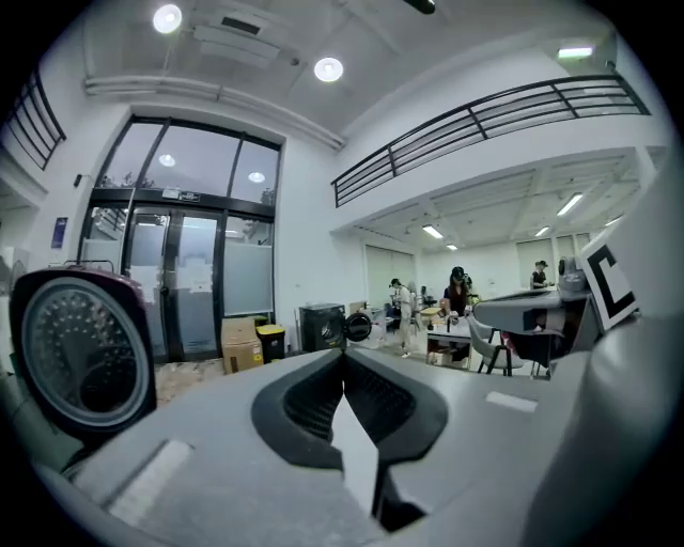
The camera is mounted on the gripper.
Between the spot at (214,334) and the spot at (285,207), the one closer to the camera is the spot at (214,334).
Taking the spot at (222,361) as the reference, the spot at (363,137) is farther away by 1.07 meters.
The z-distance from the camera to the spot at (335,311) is 2.40 meters.
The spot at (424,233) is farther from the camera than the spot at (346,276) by 0.77 meters.
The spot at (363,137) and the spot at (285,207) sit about 2.45 meters from each other.
